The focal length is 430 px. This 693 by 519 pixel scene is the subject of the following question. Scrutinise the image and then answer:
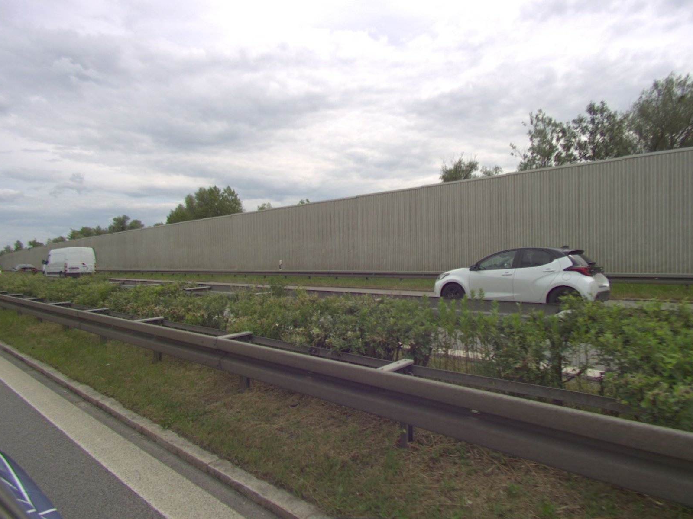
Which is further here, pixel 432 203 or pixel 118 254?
pixel 118 254

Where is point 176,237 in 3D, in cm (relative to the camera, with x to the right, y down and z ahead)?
(-1438, -183, 3677)

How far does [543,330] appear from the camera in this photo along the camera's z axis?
2987 millimetres

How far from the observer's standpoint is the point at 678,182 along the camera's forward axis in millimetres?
13348

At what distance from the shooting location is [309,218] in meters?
25.0

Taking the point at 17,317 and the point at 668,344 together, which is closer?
the point at 668,344

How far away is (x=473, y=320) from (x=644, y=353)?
3.80ft

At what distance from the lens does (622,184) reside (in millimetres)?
14346

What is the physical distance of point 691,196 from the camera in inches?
516

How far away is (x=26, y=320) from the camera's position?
988cm

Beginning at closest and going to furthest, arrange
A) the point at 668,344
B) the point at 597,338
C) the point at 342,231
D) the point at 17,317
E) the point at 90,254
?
the point at 668,344 → the point at 597,338 → the point at 17,317 → the point at 342,231 → the point at 90,254

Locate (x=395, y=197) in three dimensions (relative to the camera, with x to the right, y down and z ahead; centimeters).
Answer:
(238, -293, 2075)

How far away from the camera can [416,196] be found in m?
20.0

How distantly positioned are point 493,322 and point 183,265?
35.8 metres

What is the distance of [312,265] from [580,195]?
47.4 ft

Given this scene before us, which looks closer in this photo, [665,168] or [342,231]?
[665,168]

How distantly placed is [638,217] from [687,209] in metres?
1.30

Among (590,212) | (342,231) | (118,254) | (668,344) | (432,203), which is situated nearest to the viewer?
(668,344)

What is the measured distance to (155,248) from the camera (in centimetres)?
3978

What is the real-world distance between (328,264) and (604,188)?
45.6 ft

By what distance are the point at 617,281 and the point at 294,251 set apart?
19.7 meters

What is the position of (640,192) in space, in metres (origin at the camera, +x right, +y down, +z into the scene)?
(9.69, -2.14, 14.01)

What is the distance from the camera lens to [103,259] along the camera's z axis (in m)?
30.8
